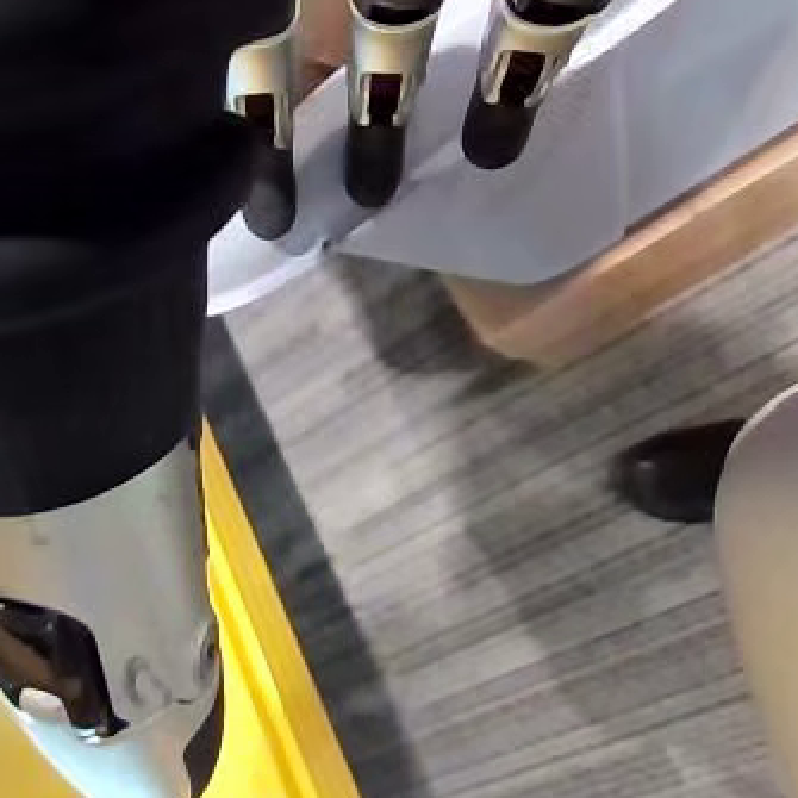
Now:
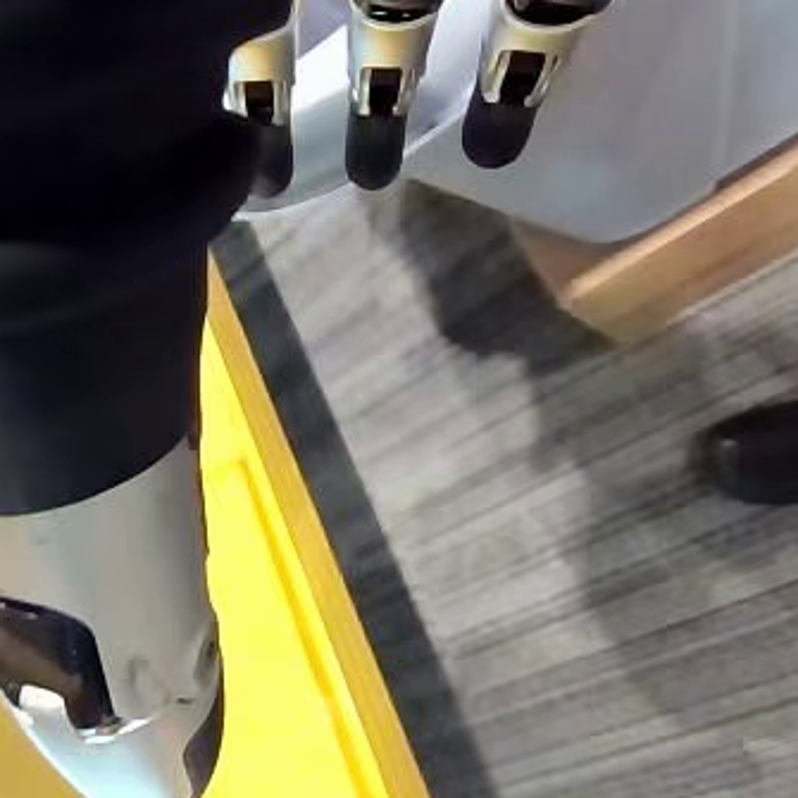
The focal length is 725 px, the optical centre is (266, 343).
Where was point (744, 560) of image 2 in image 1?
[663, 575]
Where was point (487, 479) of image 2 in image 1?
[425, 498]
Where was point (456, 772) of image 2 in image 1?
[397, 787]
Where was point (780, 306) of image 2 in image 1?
[692, 332]
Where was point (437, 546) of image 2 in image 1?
[377, 565]
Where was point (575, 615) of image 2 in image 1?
[508, 630]
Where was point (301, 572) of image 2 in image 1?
[242, 603]
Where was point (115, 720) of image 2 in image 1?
on the gripper
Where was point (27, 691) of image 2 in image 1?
on the gripper
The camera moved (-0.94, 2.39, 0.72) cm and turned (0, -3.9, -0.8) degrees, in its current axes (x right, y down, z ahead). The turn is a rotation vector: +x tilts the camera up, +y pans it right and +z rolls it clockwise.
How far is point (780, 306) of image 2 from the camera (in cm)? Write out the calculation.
Same point in image 1: (692, 332)
Lens distortion: small
Corrected for the turn = (692, 332) rotated by (0, 3.9, 0.8) degrees = (761, 338)
Shift in y = 338 - 306 = 32 px
Pixels from centre = 338 - 343 = -5 px
Depth = (focal length · move down - pixels from centre · move ahead) / shift = (725 · 2.39 - (-5) · 0.72) / 32 = (1732.75 - (-3.6)) / 32 = 1736.35 / 32 = 54.3 cm
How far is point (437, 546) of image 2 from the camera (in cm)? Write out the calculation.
Same point in image 1: (377, 565)
Lens distortion: small
Corrected for the turn = (377, 565) rotated by (0, 3.9, 0.8) degrees = (425, 570)
Shift in y = 570 - 546 = 24 px
Pixels from centre = 570 - 343 = 227 px
Depth = (focal length · move down - pixels from centre · move ahead) / shift = (725 · 2.39 - 227 · 0.72) / 24 = (1732.75 - 163.44) / 24 = 1569.31 / 24 = 65.4 cm
